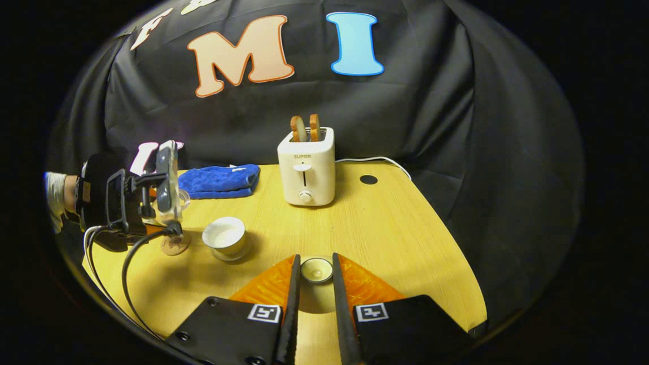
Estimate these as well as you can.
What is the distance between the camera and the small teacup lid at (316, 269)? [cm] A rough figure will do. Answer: 13cm.
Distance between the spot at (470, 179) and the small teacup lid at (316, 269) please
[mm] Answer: 723mm.
